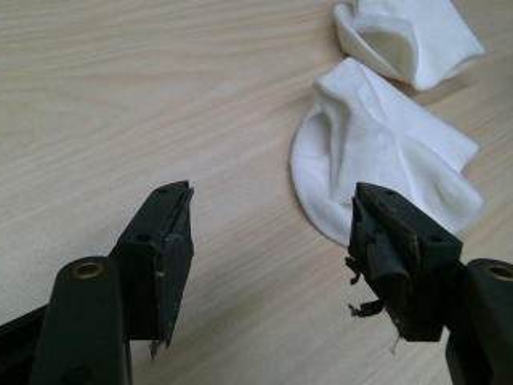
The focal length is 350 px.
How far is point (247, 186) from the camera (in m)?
0.154
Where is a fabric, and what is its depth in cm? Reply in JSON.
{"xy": [372, 140], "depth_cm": 15.9}
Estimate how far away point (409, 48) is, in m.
0.196
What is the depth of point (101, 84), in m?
0.163
